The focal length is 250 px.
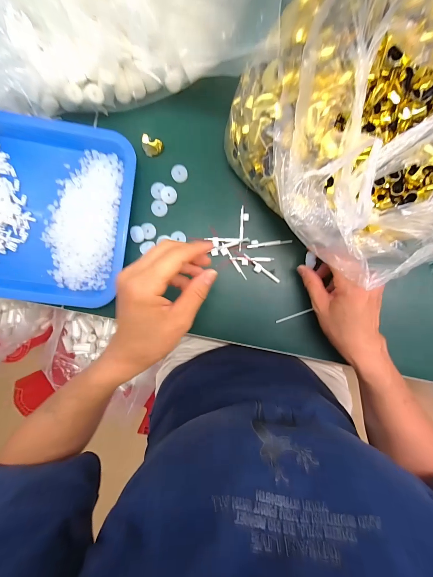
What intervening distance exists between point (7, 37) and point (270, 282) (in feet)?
1.321

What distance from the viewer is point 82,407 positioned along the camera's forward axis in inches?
9.69

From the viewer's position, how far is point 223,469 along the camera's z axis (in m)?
0.209

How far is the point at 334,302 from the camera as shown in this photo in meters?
0.277

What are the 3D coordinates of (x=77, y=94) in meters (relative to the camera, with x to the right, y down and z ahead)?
(-0.170, -0.237, 0.311)

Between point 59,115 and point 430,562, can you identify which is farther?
point 59,115

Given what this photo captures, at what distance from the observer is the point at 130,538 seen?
0.170 metres

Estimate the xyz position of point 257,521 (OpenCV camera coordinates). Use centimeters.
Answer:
(2.8, 16.0, 17.5)

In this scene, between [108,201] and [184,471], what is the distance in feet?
1.031

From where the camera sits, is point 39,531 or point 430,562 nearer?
point 430,562

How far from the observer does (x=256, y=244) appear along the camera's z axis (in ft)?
1.109

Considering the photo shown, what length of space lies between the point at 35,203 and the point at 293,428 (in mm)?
412

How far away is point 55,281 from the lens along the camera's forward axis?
0.343 metres

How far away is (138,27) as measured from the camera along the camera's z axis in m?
0.291

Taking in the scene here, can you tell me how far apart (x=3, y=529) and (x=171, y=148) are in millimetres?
419

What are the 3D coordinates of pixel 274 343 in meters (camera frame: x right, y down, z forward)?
(0.077, 0.073, 0.336)

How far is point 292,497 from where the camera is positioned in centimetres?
19.0

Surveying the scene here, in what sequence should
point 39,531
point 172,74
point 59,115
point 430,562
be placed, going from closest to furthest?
point 430,562 < point 39,531 < point 172,74 < point 59,115

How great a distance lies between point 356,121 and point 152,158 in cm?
24.4

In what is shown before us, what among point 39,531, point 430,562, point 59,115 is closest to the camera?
point 430,562

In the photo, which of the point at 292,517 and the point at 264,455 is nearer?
the point at 292,517

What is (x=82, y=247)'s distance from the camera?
0.335 metres

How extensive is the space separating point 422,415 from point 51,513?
380 mm
